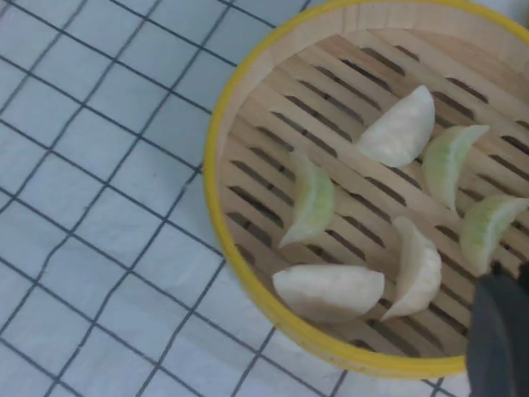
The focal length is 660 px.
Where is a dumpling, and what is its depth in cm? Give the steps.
Location: (403, 127)
Edge pixels: (373, 159), (434, 104)
Size in the image = sqrt((434 - 373)**2 + (159 - 104)**2) = 82 px
Actual size ~ 5.0 cm
Depth = focal length * actual size / size in the image = 660 * 5.0 / 82 = 40.2 cm
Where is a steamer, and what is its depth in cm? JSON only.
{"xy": [212, 183], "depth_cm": 36.9}
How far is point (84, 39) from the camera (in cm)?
48.6
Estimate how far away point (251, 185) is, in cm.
40.6
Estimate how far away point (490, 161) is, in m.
0.398
